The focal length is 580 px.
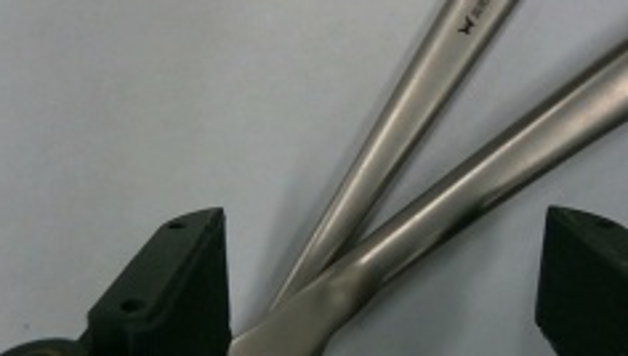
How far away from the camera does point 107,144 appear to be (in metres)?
0.129

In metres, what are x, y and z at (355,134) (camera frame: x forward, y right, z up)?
(0.124, 0.009, 0.009)

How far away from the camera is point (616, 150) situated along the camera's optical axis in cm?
11.9

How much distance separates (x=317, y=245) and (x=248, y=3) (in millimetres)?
54

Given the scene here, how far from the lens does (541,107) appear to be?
11.9 cm

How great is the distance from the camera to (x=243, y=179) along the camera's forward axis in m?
0.127

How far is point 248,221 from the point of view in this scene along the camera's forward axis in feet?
0.417

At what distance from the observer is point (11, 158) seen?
5.18 inches

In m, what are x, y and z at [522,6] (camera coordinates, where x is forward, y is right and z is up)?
(0.120, 0.044, 0.036)

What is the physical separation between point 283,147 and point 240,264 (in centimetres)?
2.7

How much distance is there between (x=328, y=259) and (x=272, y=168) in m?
0.023

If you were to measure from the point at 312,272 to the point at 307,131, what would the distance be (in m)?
0.030

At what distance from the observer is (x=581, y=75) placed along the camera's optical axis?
0.118 meters

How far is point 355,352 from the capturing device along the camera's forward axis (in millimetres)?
125

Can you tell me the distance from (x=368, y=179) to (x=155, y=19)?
0.188 ft

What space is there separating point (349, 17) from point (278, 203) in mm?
43

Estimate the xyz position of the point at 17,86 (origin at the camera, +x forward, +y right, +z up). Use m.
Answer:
(0.131, -0.065, 0.020)

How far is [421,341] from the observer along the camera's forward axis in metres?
0.124
